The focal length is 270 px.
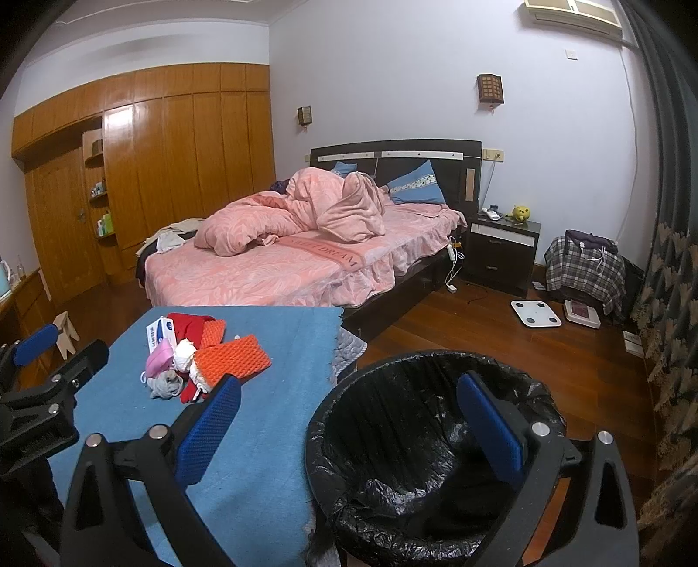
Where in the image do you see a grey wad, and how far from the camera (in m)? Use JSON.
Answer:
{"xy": [165, 384], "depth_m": 0.361}

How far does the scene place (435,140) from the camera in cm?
185.7

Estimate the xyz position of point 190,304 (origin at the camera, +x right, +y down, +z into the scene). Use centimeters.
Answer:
(-51.3, 2.2, 76.0)

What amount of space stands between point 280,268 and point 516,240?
1.439 metres

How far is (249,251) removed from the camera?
1196mm

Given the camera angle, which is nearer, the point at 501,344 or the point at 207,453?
the point at 207,453

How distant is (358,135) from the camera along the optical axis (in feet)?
7.789

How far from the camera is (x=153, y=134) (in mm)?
2008

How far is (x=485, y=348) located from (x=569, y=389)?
498 millimetres

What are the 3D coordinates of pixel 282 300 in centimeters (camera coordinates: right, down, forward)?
(-21.9, 0.8, 86.6)

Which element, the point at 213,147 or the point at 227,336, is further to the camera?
the point at 213,147

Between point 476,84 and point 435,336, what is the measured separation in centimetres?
194.8

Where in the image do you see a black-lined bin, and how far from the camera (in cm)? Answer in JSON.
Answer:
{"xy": [423, 445], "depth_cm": 40.6}

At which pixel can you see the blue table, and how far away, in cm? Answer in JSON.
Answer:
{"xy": [271, 436], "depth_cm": 32.5}

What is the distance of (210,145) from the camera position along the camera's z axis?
2.627 meters

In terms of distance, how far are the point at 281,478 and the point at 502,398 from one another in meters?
0.345

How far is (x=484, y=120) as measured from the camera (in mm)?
1538

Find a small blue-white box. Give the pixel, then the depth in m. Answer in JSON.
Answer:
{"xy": [160, 334], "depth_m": 0.406}

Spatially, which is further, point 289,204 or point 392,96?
point 392,96

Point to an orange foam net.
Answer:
(234, 360)

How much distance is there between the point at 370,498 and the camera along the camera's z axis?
0.339 meters

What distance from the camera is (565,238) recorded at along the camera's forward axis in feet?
4.305
